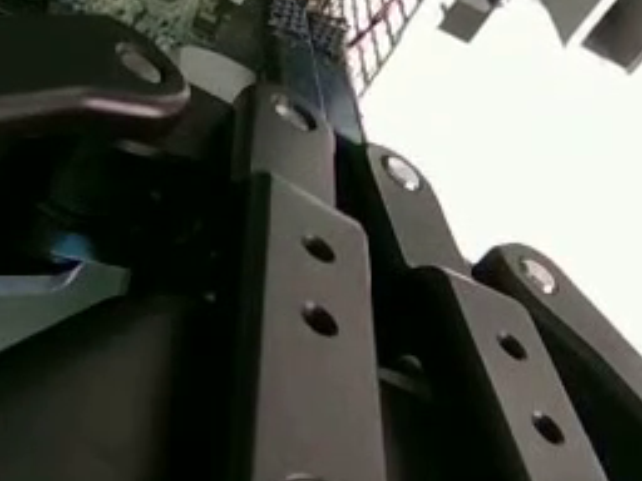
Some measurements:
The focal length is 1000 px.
[INFO] the spot at (512, 43) distance from lens (cm): 39.1
[INFO] the spot at (635, 23) distance from lens (cm): 35.7
[INFO] the spot at (405, 196) distance from lens (cm): 13.1
[INFO] the spot at (196, 66) distance from lens (cm): 13.9
[INFO] the spot at (425, 166) distance from lens (cm): 42.7
[INFO] the spot at (435, 174) distance from lens (cm): 43.0
[INFO] lens-to-spot at (362, 184) distance (cm): 13.1
[INFO] straight-line distance the spot at (635, 23) to the spot at (405, 196) (cm): 25.6
